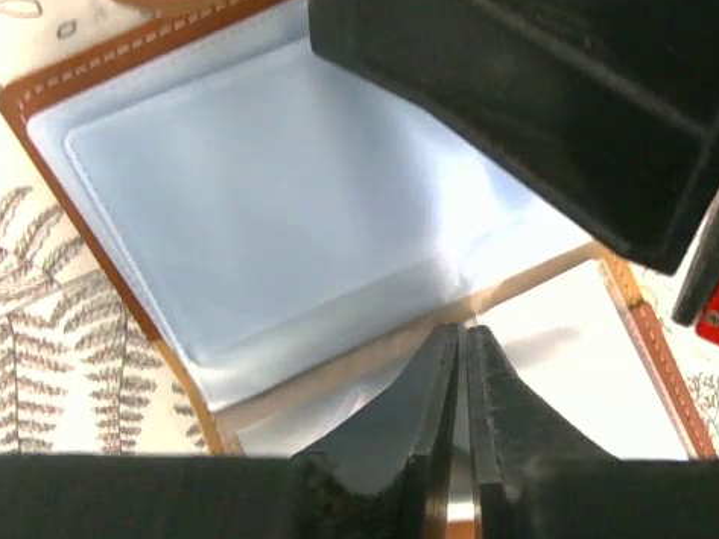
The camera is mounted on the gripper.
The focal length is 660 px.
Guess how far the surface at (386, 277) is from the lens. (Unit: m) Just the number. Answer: 0.153
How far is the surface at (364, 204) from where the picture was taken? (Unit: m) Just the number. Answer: 0.148
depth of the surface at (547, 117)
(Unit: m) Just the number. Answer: 0.101
